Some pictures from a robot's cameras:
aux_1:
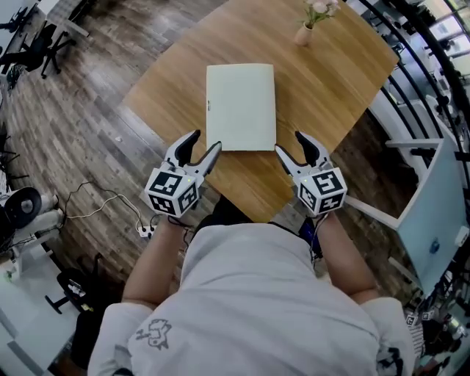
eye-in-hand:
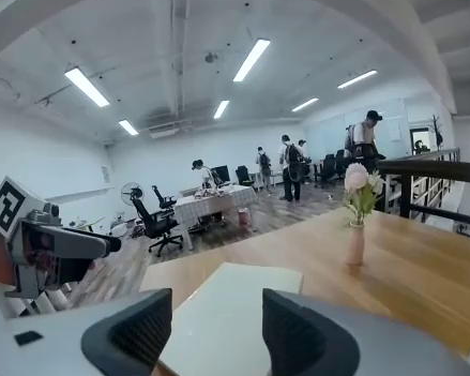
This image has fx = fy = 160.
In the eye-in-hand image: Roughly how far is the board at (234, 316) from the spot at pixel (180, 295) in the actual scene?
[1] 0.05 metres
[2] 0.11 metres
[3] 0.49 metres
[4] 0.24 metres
4
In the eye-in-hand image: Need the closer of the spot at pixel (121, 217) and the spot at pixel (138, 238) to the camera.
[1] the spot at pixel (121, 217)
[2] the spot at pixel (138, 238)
2
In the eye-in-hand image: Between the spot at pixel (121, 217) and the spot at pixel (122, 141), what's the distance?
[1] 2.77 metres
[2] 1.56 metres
1
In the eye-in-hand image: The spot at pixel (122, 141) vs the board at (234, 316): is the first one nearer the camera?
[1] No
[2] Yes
1
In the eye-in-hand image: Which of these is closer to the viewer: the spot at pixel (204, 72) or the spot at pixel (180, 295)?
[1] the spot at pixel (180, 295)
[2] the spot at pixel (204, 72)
1
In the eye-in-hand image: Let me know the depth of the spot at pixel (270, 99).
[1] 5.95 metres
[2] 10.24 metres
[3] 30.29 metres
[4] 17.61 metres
1
